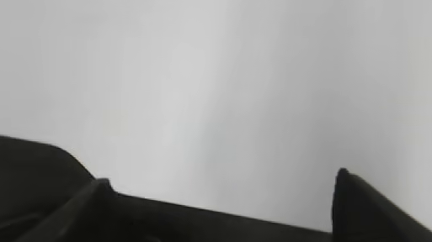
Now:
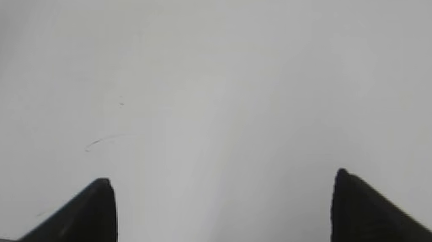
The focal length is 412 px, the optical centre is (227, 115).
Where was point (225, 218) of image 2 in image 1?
[241, 131]
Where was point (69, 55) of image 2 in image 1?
out of view
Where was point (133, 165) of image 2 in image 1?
[138, 61]
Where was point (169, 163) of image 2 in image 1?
[180, 62]
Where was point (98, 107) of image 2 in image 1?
out of view
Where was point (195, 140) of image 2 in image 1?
[212, 35]
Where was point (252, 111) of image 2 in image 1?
[282, 0]
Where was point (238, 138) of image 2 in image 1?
[263, 35]
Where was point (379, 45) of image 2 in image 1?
out of view
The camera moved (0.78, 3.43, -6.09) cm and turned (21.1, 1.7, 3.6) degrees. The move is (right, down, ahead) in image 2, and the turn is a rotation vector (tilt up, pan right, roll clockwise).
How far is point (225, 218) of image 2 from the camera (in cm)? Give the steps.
Same point in image 1: (241, 131)
Lens distortion: small
Without the rotation = (241, 131) rotated by (-21.1, -1.7, -3.6) degrees = (235, 292)
Disparity in y = 292 - 218 = 74 px
Pixels from centre = 292 - 115 = 177 px
Depth = (focal length * move down - pixels from centre * move ahead) / disparity = (412 * 3.43 - 177 * (-6.09)) / 74 = (1413.16 - (-1077.93)) / 74 = 2491.09 / 74 = 33.7 cm
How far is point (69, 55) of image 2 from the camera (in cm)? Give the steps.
Same point in image 1: out of view, so can't triangulate
Depth by eye: about 43.7 cm
